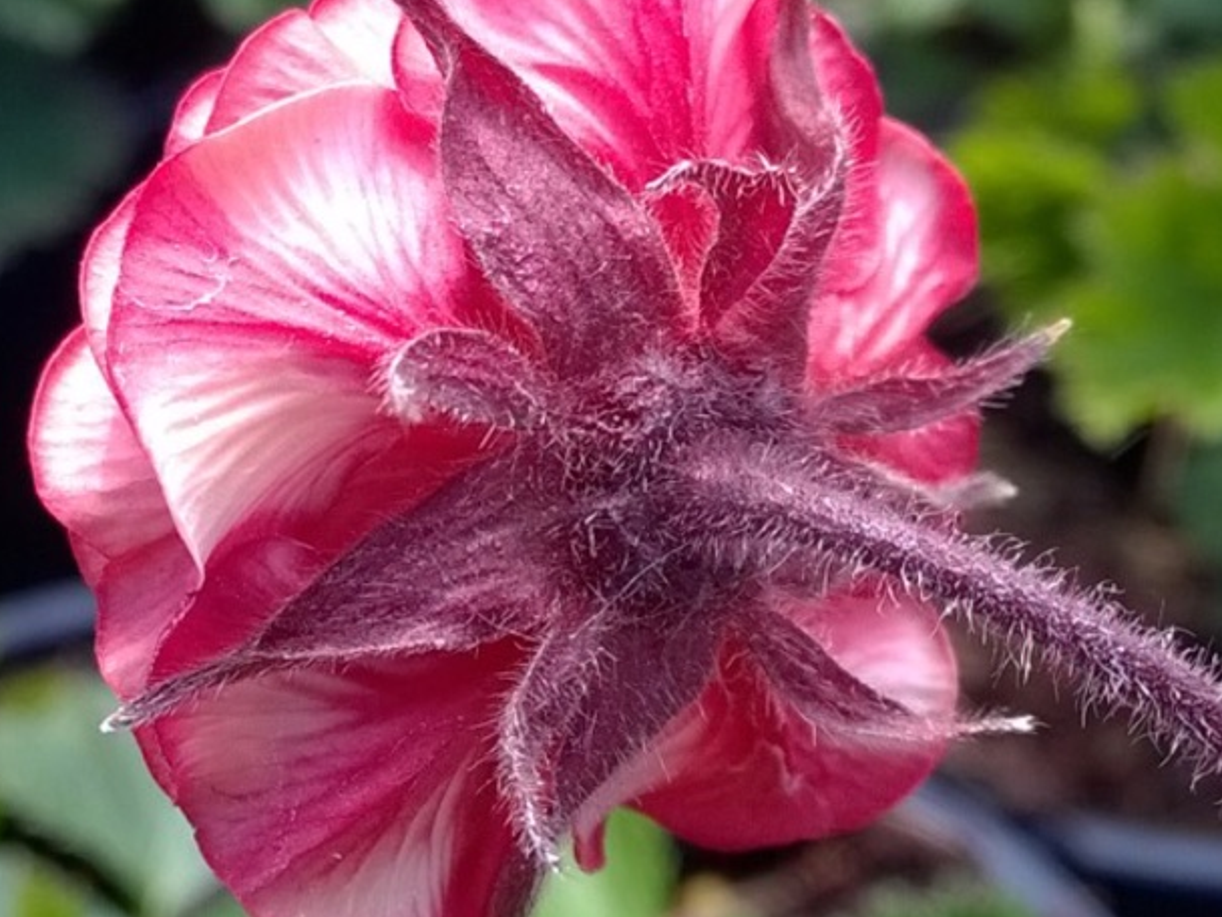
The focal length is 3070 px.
Between the ruffled petal at (278, 304) and the red petal at (634, 3), the distance is 2.0 centimetres.
The real width of the ruffled petal at (278, 304) is roughly 1.9 centimetres.
